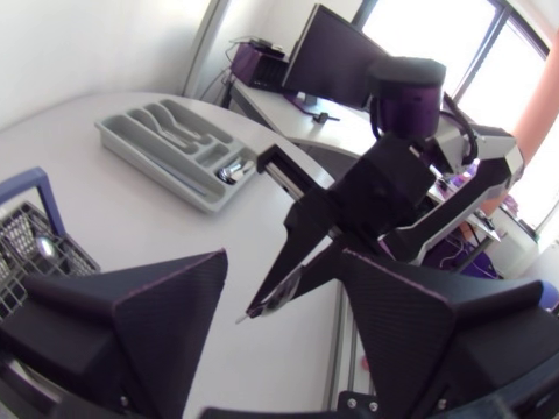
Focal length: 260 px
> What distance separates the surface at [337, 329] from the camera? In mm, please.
Roughly 419 millimeters from the viewpoint.
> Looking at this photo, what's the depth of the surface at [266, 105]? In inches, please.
Around 45.8 inches.
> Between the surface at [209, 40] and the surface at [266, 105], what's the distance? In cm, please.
approx 45.4 centimeters
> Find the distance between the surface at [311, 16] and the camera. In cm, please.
About 94.5 centimeters.
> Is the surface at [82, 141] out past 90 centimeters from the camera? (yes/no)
no
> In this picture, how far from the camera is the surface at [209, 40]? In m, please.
Approximately 0.764 meters.
